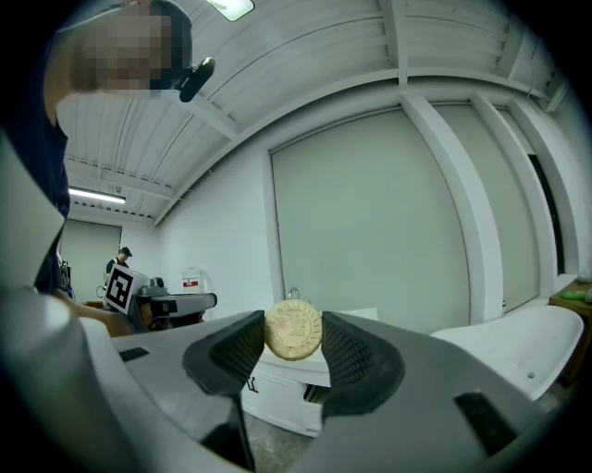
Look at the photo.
[INFO] the surface at (x=322, y=196) camera depth: 117.8 cm
[INFO] the surface at (x=311, y=342)-to-surface at (x=306, y=251) depth gap: 107.5 cm
[INFO] viewer distance to the surface at (x=353, y=299): 96.1 cm
[INFO] the surface at (x=282, y=153)/the surface at (x=337, y=194) farther from lens: the surface at (x=282, y=153)
[INFO] the surface at (x=392, y=198) camera range: 93.3 cm
[INFO] the surface at (x=282, y=153)–the surface at (x=306, y=251) distance: 113.0 cm
[INFO] 3D dist the surface at (x=322, y=196) to the surface at (x=392, y=198): 57.3 cm
